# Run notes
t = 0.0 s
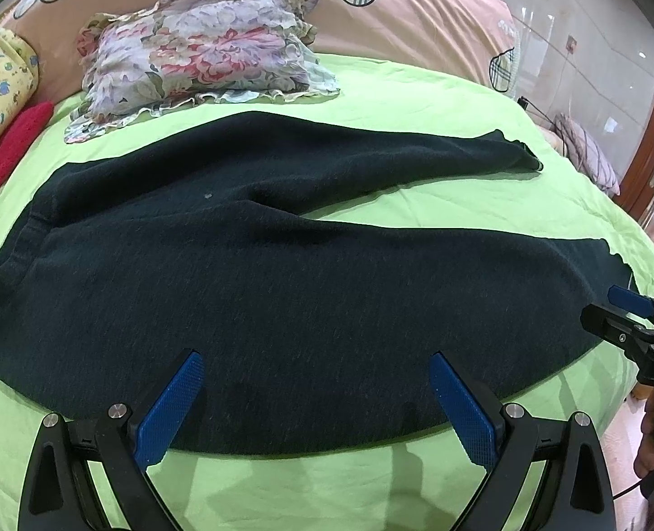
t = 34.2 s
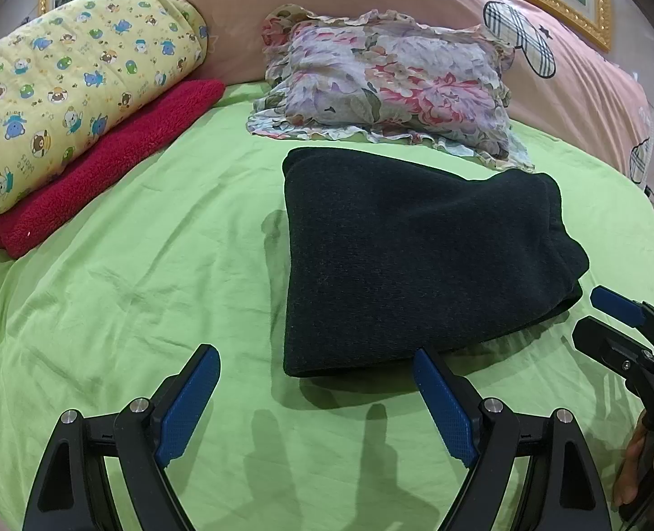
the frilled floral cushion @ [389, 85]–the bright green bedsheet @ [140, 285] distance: 40.5 centimetres
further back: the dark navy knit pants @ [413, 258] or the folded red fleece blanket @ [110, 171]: the folded red fleece blanket
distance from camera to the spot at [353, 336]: 12.6 centimetres
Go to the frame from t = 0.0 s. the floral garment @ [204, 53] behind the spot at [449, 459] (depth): 19.6 centimetres
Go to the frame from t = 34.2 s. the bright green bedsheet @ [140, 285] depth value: 17.8 centimetres
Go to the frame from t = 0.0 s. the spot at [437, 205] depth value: 24.2 centimetres
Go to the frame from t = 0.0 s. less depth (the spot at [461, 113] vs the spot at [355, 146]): the spot at [355, 146]
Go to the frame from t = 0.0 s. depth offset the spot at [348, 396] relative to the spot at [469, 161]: -15.1 centimetres
